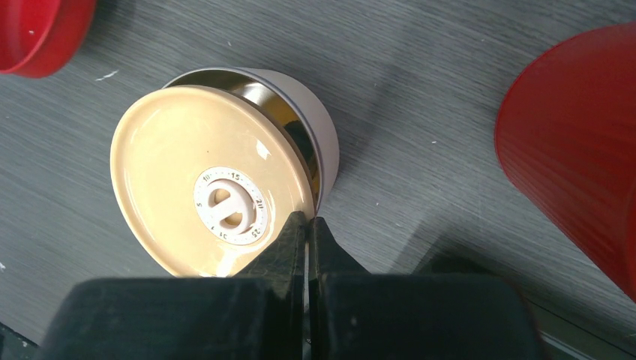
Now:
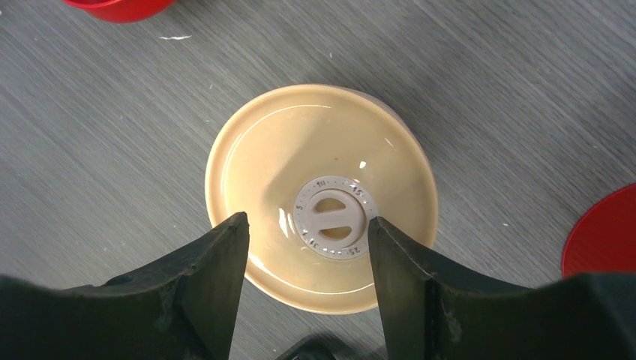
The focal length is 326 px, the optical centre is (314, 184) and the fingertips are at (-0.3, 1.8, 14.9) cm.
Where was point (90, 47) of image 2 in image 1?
[47, 108]
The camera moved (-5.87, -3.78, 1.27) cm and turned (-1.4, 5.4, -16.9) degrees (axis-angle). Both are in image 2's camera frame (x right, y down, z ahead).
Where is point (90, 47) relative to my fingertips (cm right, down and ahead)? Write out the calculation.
Match in image 1: (47, 108)
Lens distortion: small
Corrected for the turn = (47, 108) rotated by (1.4, -5.4, 16.9) degrees = (28, 7)
Parallax in x = 28 − 90 = -62 px
Pixels from centre = 28 − 314 = -286 px
Depth = (focal length × move right − pixels from centre × move ahead) / parallax = (326 × (-5.87) − (-286) × 1.27) / (-62) = (-1913.62 − (-363.22)) / (-62) = -1550.4 / (-62) = 25.0 cm
Right of the camera ≈ -17.4 cm
Down from the camera ≈ -10.6 cm
From the fingertips = (right, down, depth) − fingertips = (-17.4, -10.6, 25.0) − (-0.3, 1.8, 14.9) = (-17.1, -12.4, 10.1) cm
If I closed now, would that point be between the fingertips? no
